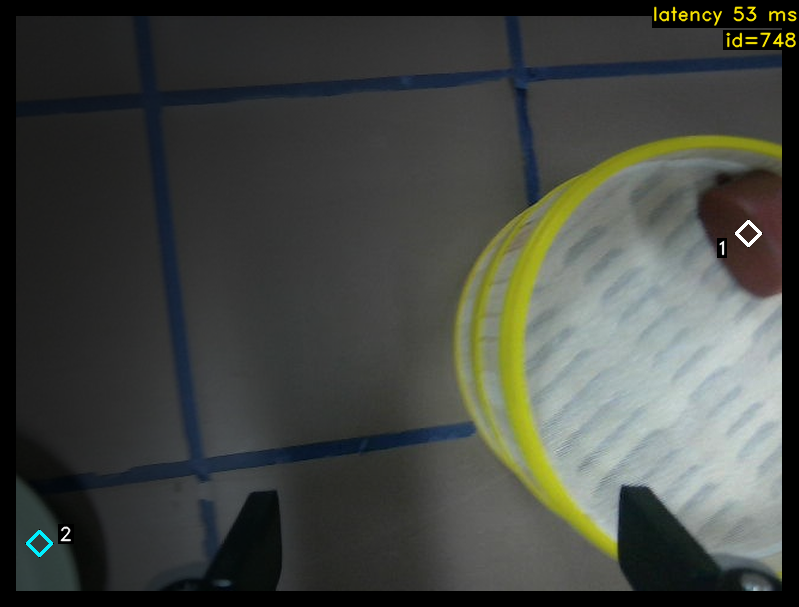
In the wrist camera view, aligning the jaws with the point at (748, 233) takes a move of 19.4 centimetres right and 8.1 centimetres up.
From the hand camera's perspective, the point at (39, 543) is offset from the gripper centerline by 11.5 centimetres down.
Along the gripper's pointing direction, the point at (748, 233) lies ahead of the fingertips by 18.3 centimetres.
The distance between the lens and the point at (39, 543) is 35.2 centimetres.
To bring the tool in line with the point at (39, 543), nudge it left.
